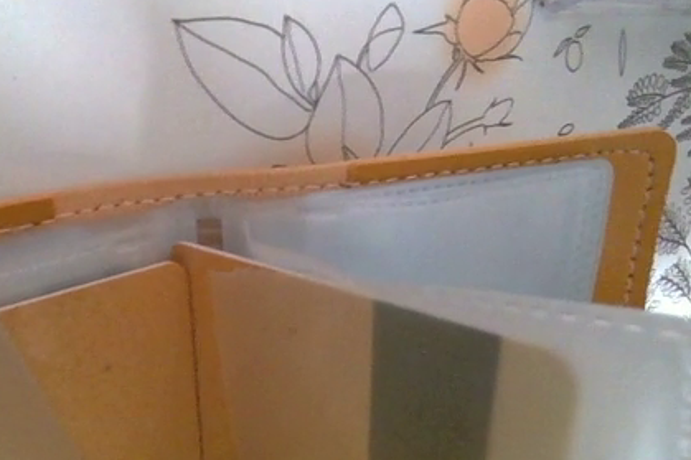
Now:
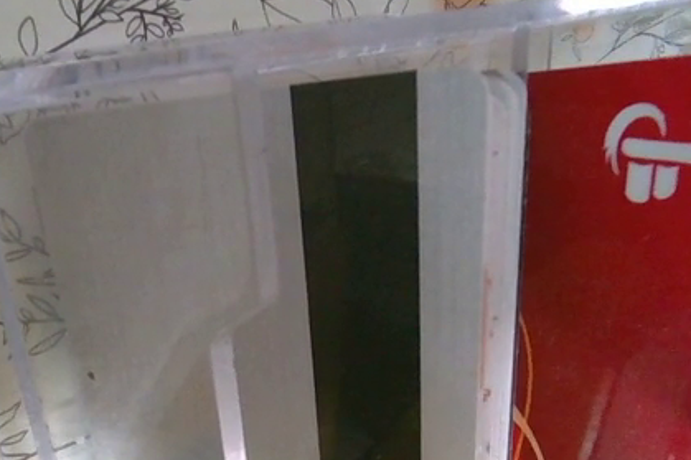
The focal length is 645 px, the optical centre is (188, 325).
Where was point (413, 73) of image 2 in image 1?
moved
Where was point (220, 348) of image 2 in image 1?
moved
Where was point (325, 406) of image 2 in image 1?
moved
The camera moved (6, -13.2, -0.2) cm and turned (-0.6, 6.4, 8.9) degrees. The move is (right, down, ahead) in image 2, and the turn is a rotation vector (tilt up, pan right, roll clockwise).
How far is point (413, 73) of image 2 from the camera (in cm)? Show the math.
Match in image 1: it moved, so can't triangulate
Estimated depth ≈ 6.2 cm
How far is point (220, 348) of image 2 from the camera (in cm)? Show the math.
Match in image 1: it moved, so can't triangulate
Estimated depth ≈ 8.2 cm
